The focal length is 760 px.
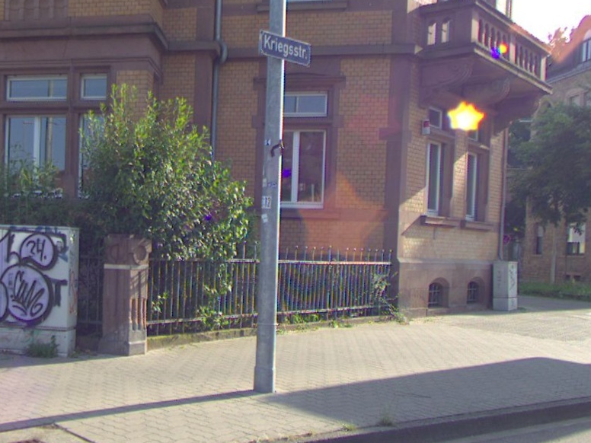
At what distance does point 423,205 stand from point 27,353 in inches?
363

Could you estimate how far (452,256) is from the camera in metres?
16.3

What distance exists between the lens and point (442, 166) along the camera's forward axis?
16.5m

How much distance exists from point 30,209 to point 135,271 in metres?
1.56

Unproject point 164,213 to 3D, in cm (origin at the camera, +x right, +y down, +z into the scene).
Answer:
(-150, -9, 870)

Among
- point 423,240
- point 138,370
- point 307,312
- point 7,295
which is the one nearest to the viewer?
point 138,370

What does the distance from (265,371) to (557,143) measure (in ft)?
79.5

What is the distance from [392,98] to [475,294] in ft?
15.4

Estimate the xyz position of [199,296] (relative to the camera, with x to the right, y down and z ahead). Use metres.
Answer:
(-1.22, 0.93, 9.75)

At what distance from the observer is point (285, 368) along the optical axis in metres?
7.95

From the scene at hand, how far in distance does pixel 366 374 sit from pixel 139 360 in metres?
2.32

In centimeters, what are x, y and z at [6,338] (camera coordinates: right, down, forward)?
(-317, 125, 793)

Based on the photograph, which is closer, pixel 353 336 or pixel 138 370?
pixel 138 370

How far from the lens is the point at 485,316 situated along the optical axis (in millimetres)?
15270

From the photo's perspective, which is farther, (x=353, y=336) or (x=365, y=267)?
(x=365, y=267)

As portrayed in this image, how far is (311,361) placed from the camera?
8.51 metres

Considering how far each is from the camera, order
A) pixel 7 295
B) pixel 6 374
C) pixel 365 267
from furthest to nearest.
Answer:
pixel 365 267, pixel 7 295, pixel 6 374

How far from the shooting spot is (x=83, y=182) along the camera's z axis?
9.33 meters

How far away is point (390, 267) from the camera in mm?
14160

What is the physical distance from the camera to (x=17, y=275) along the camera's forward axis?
25.8ft

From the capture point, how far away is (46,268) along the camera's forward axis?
789cm

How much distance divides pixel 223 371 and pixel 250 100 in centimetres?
788

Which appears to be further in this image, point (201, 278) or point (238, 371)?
point (201, 278)
